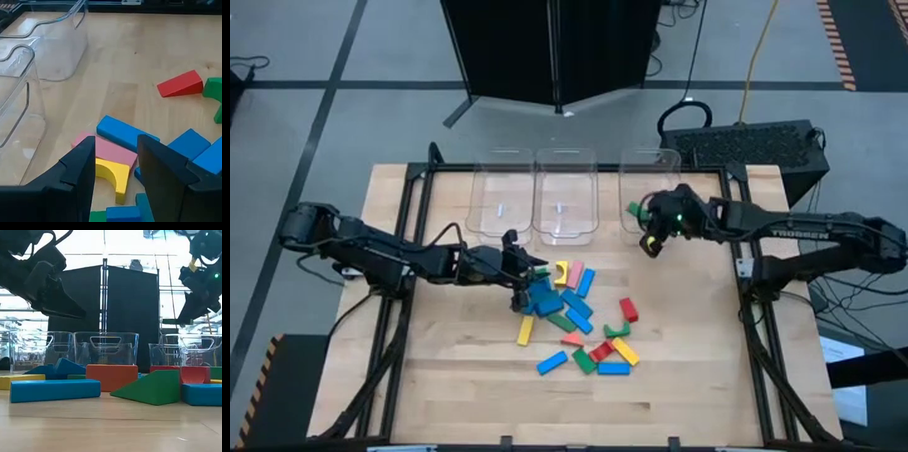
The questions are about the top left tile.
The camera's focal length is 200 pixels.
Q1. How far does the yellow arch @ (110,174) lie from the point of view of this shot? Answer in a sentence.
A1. The distance from the camera to the yellow arch @ (110,174) is 7.7 inches.

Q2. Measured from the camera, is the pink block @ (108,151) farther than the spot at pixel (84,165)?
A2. yes

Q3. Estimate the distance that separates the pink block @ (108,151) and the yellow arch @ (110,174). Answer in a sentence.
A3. Taking depth into account, the pink block @ (108,151) and the yellow arch @ (110,174) are 1.2 inches apart.

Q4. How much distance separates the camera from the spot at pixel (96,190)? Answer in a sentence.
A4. In camera coordinates, the spot at pixel (96,190) has a depth of 8.2 inches.

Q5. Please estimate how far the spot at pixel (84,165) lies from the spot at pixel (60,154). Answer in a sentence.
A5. As the crow flies, the spot at pixel (84,165) to the spot at pixel (60,154) is 6.9 inches.

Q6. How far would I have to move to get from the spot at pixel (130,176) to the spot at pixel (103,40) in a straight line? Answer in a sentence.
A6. Measured in 3D, the distance from the spot at pixel (130,176) to the spot at pixel (103,40) is 11.9 inches.

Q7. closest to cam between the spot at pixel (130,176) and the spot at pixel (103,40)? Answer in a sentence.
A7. Checking the spot at pixel (130,176) against the spot at pixel (103,40), the one with less depth is the spot at pixel (130,176).

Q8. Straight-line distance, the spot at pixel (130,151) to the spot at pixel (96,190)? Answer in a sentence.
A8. The 3D distance between the spot at pixel (130,151) and the spot at pixel (96,190) comes to 2.2 inches.

